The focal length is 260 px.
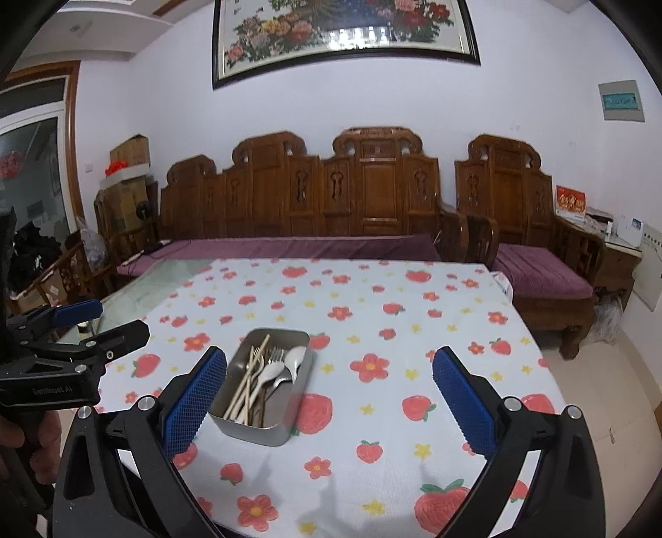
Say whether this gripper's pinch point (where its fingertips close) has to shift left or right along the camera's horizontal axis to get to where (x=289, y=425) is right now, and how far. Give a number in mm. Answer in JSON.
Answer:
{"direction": "left", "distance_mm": 57}

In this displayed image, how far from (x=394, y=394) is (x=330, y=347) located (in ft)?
0.53

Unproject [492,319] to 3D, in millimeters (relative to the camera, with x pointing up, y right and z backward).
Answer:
(-95, 384, -508)

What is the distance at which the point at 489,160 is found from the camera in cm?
115.6

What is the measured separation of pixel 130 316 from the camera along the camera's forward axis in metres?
0.62

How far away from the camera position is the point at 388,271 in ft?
2.52

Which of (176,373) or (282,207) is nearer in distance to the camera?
(176,373)

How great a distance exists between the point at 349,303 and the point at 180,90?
2.17m

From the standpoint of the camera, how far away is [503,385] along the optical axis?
34.1 cm

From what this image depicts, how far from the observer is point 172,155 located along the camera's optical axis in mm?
1643

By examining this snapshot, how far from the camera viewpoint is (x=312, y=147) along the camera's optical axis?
1.43 metres

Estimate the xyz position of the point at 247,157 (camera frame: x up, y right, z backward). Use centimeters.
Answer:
(82.0, -55.1, -150.6)

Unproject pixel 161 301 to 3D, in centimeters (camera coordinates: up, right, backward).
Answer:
(-7.2, -54.3, -69.3)

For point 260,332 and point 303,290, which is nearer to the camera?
point 260,332

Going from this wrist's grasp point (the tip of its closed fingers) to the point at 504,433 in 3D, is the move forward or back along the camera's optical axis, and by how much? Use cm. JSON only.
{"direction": "back", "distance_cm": 7.6}

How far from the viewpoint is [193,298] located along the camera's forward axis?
0.70 metres

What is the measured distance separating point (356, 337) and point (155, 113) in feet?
8.03

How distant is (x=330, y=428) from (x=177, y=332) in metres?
0.45

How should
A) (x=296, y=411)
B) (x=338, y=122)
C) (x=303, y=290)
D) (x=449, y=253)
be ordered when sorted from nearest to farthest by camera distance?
(x=296, y=411) → (x=303, y=290) → (x=449, y=253) → (x=338, y=122)

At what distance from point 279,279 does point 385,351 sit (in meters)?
0.42

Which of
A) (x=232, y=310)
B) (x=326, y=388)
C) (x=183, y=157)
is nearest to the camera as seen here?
(x=326, y=388)

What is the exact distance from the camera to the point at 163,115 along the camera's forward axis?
1493 millimetres

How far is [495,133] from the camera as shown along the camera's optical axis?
1.10 meters

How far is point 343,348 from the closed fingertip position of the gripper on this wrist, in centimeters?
36.8

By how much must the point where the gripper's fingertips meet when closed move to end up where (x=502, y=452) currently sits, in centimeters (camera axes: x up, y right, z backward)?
(-1.0, 4.5, 8.5)

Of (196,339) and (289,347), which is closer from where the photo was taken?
(289,347)

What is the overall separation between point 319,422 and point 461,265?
0.69 m
